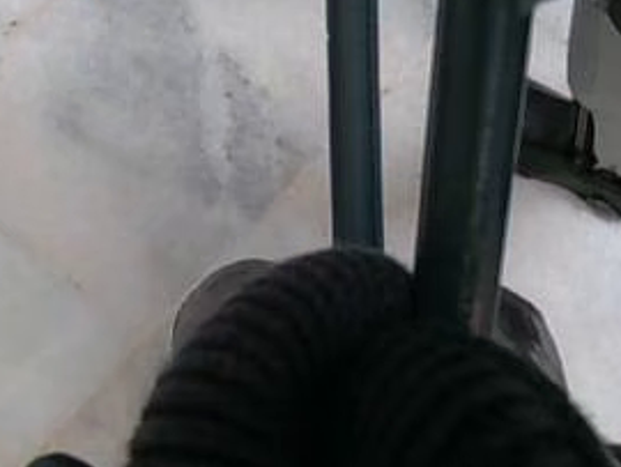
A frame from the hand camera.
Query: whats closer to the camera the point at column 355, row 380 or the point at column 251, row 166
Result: The point at column 355, row 380.
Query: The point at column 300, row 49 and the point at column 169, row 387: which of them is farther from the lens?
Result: The point at column 300, row 49.
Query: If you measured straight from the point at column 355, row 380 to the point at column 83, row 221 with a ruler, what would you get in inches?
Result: 26.4 inches.
